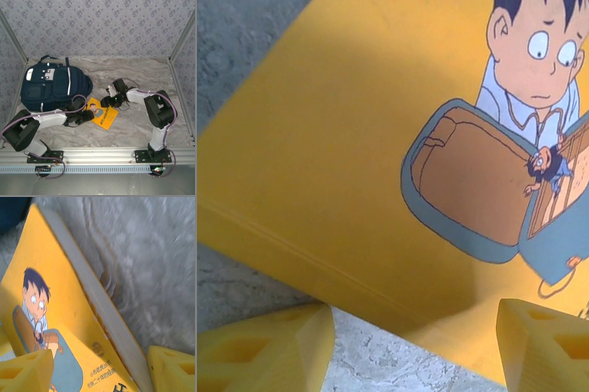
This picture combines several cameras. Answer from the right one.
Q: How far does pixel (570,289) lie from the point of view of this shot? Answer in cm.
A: 12.1 cm
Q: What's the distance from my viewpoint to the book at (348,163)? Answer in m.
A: 0.075 m
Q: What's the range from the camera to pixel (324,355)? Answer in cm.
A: 9.2 cm
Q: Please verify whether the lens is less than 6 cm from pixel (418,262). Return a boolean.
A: False
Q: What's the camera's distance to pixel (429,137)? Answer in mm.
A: 80 mm
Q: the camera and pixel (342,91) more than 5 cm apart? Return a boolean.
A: True
